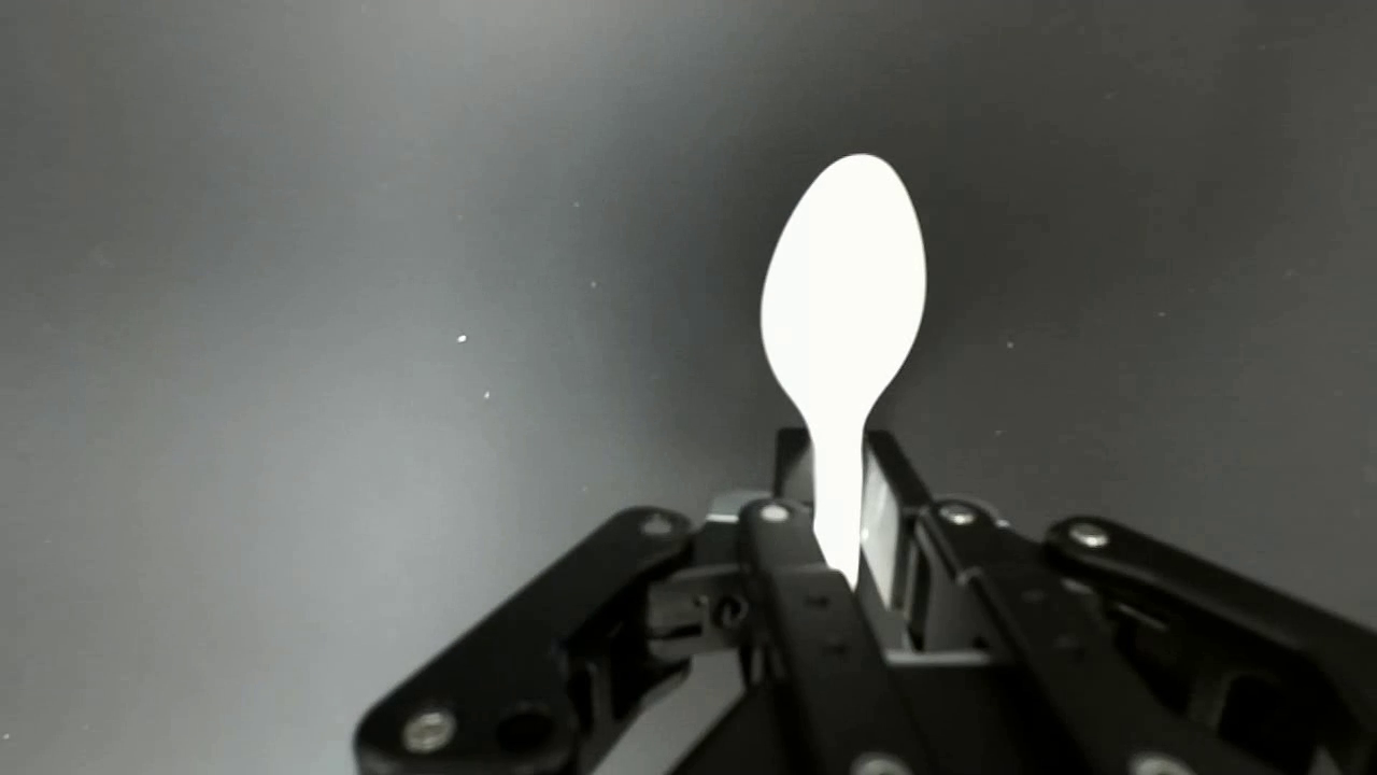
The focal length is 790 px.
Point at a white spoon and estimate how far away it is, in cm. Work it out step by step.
Position in the image: (842, 350)
Edge pixels: (764, 345), (893, 378)
Span in pixels = √((893 - 764)² + (378 - 345)²) = 133 px
True span ≈ 2.9 cm
Distance = focal length · true span / span in pixels = 790 · 2.9 / 133 = 17.2 cm
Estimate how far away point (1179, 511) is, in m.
0.217
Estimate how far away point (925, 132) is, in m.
0.182
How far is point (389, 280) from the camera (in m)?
0.187
